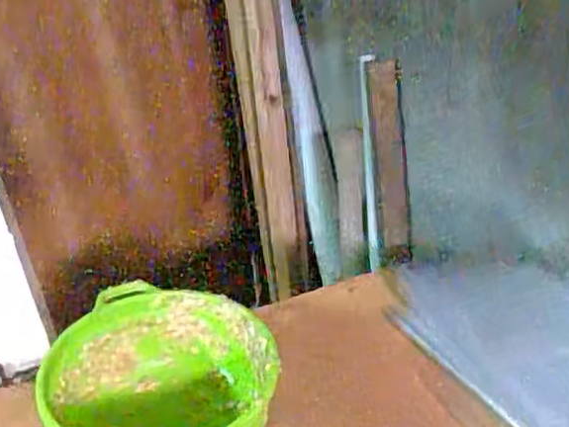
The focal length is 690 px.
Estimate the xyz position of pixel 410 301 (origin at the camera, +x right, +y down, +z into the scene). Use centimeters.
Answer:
(15.2, 10.7, 83.6)

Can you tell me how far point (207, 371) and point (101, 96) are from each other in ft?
1.100

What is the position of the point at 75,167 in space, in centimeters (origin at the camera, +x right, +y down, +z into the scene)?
(-28.5, -6.3, 94.9)

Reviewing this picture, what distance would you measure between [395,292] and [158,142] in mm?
359

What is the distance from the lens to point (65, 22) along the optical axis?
60.7cm

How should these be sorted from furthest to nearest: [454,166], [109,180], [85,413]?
[454,166] → [109,180] → [85,413]

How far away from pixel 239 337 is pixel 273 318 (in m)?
0.131

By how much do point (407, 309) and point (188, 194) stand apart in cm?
37.7

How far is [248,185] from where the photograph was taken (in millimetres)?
987

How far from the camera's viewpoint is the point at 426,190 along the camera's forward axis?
4.157 feet

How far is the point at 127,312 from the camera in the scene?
2.286 ft

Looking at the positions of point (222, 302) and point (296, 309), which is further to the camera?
point (296, 309)

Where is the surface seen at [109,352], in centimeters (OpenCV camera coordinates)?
(-17.5, 13.9, 69.1)

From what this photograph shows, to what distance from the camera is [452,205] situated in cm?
125.3

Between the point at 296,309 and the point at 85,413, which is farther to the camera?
the point at 296,309

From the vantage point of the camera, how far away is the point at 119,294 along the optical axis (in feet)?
2.283

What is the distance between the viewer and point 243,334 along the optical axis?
0.687 m

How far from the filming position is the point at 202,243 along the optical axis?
1122mm

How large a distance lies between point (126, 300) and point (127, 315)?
0.051 ft

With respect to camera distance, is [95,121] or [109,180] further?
[109,180]

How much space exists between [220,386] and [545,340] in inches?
15.51

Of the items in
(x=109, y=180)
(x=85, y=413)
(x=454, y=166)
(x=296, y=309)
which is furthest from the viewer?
(x=454, y=166)

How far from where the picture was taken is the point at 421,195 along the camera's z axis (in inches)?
50.19
